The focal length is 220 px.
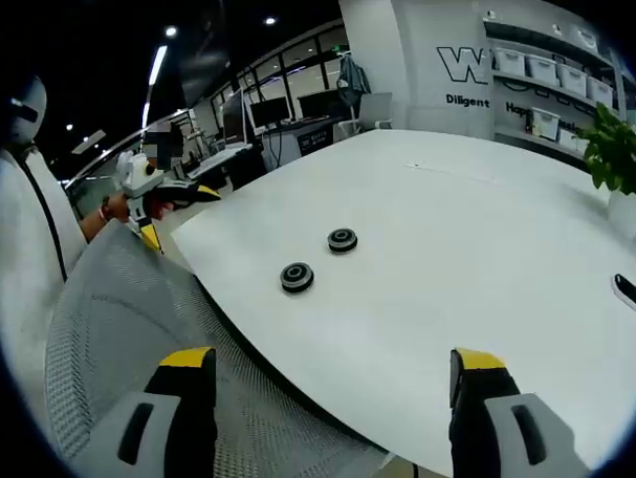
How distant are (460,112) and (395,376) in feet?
4.434

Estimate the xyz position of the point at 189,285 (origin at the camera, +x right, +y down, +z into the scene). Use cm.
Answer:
(-22.2, 7.7, 33.0)

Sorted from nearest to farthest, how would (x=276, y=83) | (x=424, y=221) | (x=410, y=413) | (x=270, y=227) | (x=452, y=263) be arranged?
1. (x=410, y=413)
2. (x=452, y=263)
3. (x=424, y=221)
4. (x=270, y=227)
5. (x=276, y=83)

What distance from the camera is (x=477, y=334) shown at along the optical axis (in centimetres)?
16.7

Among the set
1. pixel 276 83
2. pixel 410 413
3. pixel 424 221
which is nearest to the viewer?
pixel 410 413

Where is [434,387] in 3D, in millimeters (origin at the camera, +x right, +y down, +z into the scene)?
(101, 129, 143)

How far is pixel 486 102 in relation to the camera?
5.041 feet

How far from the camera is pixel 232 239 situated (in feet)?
1.432

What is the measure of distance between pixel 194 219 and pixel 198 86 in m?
0.609

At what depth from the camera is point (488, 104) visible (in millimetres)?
1533

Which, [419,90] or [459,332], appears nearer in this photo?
[459,332]

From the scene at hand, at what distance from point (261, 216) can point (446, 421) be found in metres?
0.488

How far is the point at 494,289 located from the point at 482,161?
55.2 cm

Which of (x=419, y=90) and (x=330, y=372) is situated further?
(x=419, y=90)

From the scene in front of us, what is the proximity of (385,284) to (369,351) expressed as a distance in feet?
0.297

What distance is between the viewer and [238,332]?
0.844 ft

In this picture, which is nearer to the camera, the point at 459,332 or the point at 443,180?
the point at 459,332

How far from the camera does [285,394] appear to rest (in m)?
0.186

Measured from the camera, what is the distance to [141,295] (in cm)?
20.0

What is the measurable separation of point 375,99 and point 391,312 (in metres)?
2.540

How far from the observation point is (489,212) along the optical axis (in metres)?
0.324

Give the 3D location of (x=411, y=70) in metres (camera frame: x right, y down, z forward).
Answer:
(0.998, -1.885, 1.780)

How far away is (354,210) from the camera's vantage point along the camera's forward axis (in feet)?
1.382
